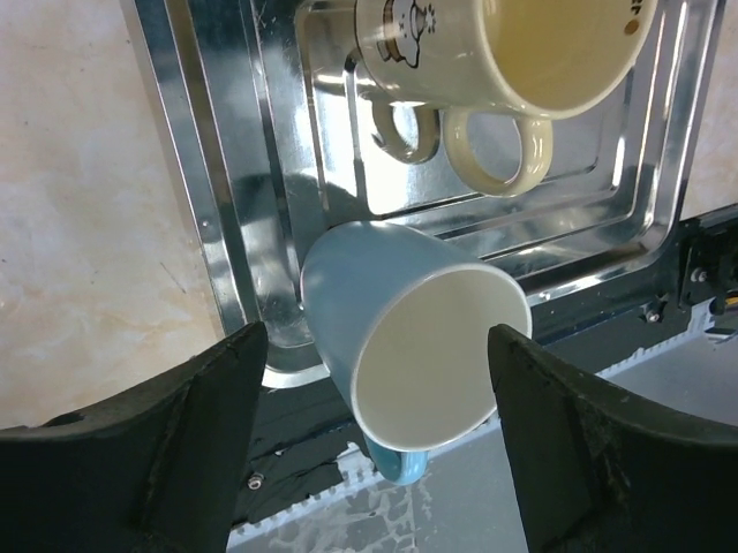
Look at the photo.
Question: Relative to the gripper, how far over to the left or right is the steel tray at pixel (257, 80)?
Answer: left 5.5 cm

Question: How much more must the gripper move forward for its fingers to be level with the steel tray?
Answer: 11.8 cm

